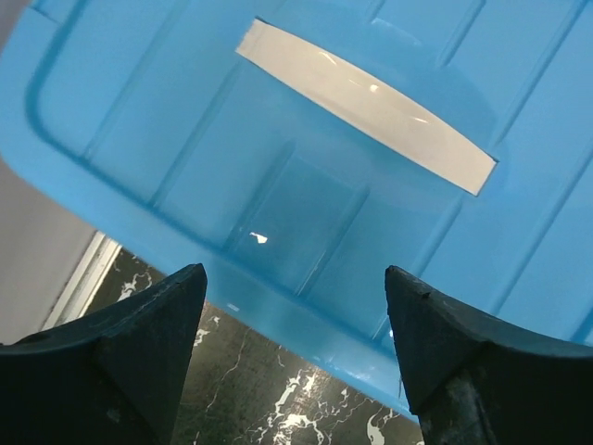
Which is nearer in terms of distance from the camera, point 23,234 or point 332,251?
point 332,251

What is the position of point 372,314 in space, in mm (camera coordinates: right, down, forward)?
(37, 44, 180)

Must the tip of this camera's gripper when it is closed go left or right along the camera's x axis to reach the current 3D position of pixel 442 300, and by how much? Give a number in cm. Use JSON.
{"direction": "right", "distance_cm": 4.3}

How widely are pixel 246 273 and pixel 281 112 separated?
8.1 centimetres

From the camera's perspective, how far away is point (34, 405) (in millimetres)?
57

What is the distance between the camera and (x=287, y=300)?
6.94 inches

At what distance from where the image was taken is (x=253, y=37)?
0.577ft

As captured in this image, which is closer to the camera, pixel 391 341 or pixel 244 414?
pixel 391 341

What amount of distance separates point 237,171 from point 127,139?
57 millimetres

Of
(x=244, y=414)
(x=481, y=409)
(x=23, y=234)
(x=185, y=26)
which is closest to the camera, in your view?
(x=481, y=409)

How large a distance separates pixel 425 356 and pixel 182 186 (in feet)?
0.44

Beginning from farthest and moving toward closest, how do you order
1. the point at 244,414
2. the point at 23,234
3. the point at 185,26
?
the point at 244,414 → the point at 23,234 → the point at 185,26

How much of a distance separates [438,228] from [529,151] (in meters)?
0.06

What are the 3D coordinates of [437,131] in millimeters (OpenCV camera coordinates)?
(68, -46, 175)

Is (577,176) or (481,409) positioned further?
(577,176)

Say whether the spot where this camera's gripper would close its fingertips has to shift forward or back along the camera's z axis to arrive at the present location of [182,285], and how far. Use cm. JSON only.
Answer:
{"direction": "back", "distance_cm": 2.9}

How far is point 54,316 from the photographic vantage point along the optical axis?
0.37 meters

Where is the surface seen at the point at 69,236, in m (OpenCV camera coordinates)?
(-0.223, 0.011, 0.351)

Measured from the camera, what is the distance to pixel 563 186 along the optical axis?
0.591 ft

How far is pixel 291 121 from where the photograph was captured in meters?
0.18

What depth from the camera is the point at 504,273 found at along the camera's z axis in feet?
0.59

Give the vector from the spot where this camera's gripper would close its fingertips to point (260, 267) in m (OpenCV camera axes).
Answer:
(-0.016, 0.001, 0.030)

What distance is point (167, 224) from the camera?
0.577ft

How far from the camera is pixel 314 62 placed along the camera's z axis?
17.5cm

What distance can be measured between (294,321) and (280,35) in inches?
5.50

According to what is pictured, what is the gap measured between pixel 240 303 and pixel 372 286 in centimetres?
6.6

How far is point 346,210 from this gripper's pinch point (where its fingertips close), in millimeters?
48
